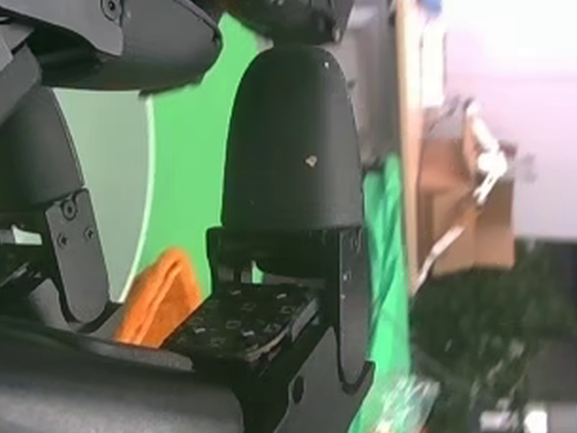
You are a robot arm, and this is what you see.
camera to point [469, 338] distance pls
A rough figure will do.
It's about 4.48 meters away.
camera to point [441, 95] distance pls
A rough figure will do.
It's about 2.41 meters away.
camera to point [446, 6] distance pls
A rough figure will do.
It's about 2.33 meters away.
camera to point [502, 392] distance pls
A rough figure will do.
It's about 4.31 meters away.
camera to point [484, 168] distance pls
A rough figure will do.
It's about 2.36 meters away.
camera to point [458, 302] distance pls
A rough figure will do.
It's about 4.41 meters away.
